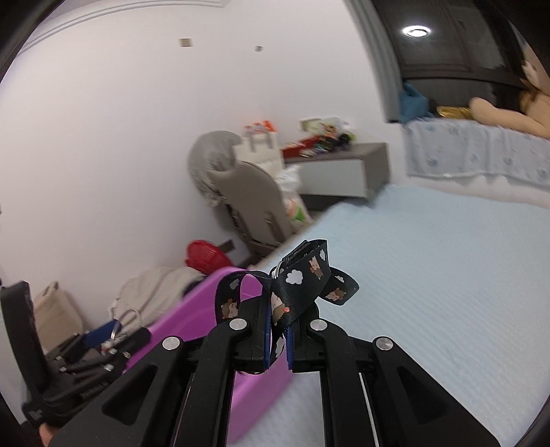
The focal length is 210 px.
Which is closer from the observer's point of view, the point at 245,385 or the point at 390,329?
the point at 245,385

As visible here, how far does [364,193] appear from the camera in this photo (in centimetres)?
90.3

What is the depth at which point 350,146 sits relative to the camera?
1.093m

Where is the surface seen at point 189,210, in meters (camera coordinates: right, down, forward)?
(-0.587, -0.162, 1.337)

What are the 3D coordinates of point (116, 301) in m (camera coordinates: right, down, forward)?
(-0.916, 0.379, 0.909)

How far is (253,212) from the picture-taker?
103.3cm

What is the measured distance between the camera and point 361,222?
85.5 cm

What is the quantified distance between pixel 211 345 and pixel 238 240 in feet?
5.306

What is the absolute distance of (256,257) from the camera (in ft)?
4.264

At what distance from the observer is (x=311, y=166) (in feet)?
3.371

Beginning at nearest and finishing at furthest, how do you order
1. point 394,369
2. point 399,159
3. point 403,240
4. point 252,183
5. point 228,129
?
point 394,369, point 403,240, point 252,183, point 399,159, point 228,129

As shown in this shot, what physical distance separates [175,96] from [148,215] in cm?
82.3

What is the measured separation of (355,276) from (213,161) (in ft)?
3.138

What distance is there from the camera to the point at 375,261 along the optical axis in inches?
24.63

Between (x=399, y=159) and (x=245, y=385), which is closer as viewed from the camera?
(x=245, y=385)

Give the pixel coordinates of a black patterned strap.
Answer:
(303, 285)

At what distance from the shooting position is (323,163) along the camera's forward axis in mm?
969

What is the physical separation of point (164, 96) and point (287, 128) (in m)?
0.943
